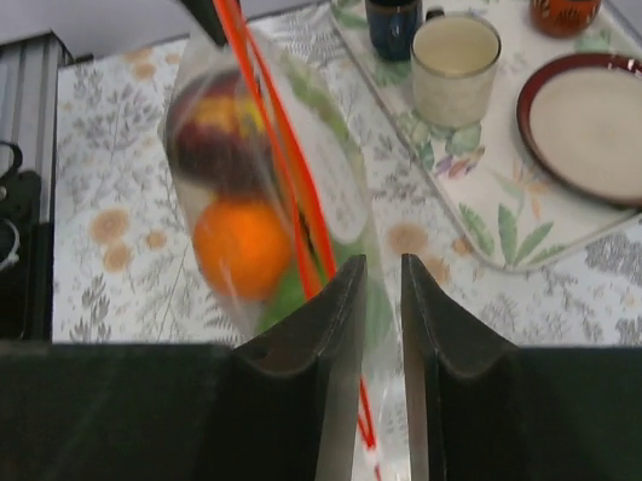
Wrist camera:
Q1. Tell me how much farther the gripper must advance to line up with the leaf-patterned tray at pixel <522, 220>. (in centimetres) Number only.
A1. 20.7

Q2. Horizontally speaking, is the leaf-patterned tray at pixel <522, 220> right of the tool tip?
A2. Yes

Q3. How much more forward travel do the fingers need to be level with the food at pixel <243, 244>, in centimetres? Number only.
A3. 5.2

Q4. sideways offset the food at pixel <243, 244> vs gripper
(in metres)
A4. 0.069 left

